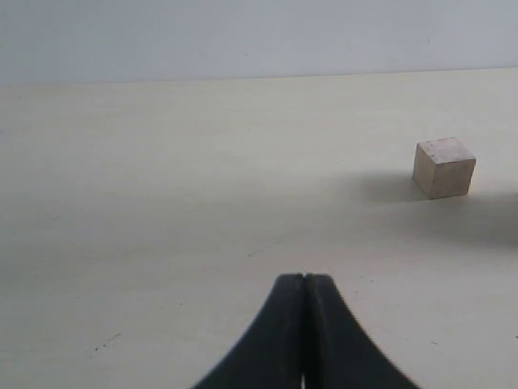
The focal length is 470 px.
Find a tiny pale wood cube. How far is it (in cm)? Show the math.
Location: (444, 164)
Opposite edges: (414, 171), (474, 164)
Size in pixels = √((474 − 414)² + (171 − 164)²) = 60 px
Physical size ≈ 5.4 cm
Depth = focal length × physical size ÷ size in pixels = 470 × 5.4 ÷ 60 = 42.3 cm
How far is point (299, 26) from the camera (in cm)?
62.8
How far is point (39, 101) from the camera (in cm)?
61.1
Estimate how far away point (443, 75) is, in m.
0.667
